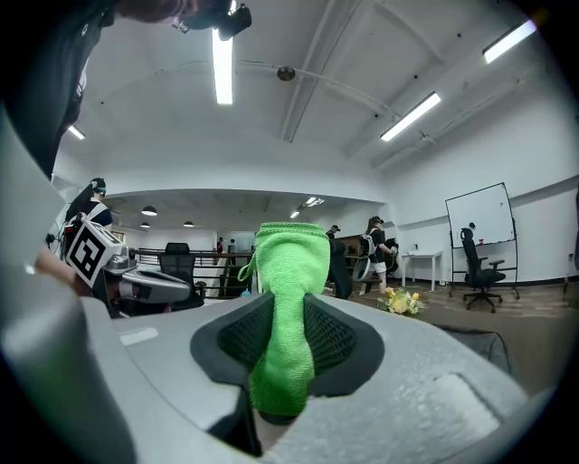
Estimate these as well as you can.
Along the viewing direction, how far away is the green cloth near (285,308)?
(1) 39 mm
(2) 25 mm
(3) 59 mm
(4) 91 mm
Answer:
4
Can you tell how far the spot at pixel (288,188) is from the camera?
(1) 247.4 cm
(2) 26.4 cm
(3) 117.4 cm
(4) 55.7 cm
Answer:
1
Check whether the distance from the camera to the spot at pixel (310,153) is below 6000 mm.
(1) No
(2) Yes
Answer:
2
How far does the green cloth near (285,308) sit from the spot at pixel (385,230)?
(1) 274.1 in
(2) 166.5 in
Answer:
2
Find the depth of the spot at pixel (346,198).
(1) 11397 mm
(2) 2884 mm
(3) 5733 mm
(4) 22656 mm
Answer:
2
